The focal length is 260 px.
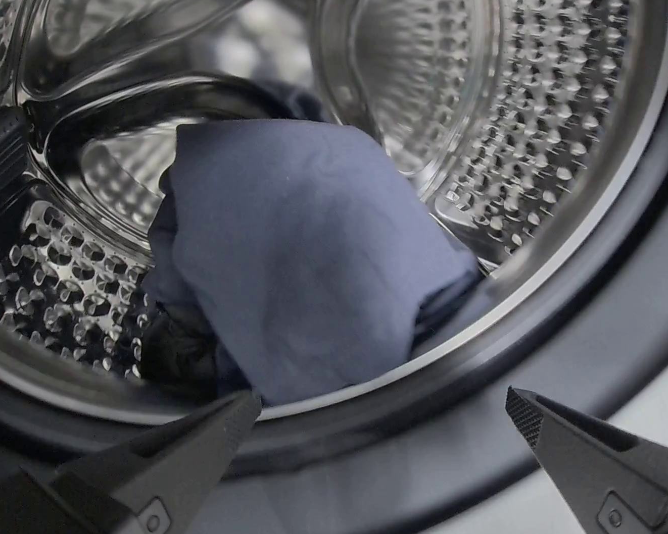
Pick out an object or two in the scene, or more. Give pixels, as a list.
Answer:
- drum (499, 76)

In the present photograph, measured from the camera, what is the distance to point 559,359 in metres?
0.092

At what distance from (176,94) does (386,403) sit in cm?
27.3

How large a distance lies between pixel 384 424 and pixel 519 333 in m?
0.081

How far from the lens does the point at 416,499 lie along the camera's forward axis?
8.3cm

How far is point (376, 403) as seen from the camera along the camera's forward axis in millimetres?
114

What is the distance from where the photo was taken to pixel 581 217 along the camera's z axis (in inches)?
3.73

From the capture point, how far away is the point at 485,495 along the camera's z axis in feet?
0.267

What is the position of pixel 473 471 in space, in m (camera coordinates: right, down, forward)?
(0.056, 0.089, 0.084)

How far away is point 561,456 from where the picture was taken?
4.7 cm

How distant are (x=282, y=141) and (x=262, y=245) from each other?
5.0 centimetres

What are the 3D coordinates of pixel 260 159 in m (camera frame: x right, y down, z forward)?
(-0.035, -0.049, 0.115)

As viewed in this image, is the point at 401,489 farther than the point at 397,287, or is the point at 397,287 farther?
the point at 397,287

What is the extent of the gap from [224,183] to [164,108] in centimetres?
16.0

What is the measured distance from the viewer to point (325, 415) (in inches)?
4.45

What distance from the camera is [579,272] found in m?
0.094

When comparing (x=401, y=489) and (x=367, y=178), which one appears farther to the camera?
(x=367, y=178)

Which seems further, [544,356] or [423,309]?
[423,309]
